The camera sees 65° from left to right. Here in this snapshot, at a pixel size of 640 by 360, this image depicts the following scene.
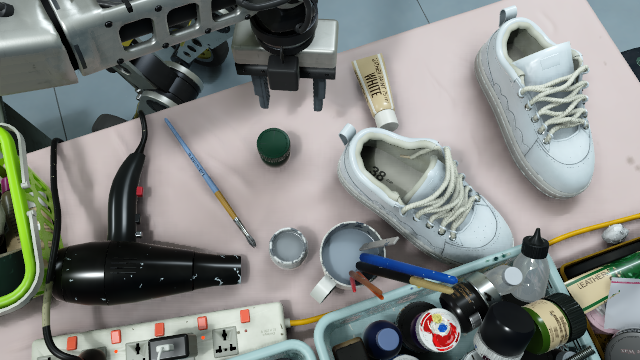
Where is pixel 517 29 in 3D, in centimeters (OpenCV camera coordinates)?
(27.9, -21.3, 70.8)

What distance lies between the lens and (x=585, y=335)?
0.566m

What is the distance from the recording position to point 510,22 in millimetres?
685

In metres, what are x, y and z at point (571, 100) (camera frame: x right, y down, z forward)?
(0.324, -0.102, 0.646)

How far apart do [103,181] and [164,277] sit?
18.9 cm

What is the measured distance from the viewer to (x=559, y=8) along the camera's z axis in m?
0.806

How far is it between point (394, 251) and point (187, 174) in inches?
12.09

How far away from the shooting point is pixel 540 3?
0.808m

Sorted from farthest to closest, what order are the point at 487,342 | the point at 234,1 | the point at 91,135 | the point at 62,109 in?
the point at 62,109 > the point at 91,135 > the point at 487,342 > the point at 234,1

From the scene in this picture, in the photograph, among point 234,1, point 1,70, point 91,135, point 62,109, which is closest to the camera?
point 1,70

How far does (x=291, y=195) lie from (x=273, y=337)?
0.193m

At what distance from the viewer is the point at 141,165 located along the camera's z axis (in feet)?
2.269

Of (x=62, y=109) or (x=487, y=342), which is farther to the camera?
(x=62, y=109)

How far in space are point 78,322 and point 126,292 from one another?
10.4 cm

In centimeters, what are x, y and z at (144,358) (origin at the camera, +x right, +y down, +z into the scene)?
(-21.2, 21.5, 60.4)

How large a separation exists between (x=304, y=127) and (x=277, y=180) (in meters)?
0.090

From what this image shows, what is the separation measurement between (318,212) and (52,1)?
0.423 meters

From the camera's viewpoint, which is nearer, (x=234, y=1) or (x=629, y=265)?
(x=234, y=1)

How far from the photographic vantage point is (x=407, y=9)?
5.433 feet

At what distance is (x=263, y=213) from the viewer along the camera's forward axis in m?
0.690

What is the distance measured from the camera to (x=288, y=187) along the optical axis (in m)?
0.703

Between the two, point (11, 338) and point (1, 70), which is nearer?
point (1, 70)

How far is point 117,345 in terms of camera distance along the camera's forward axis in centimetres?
60.3
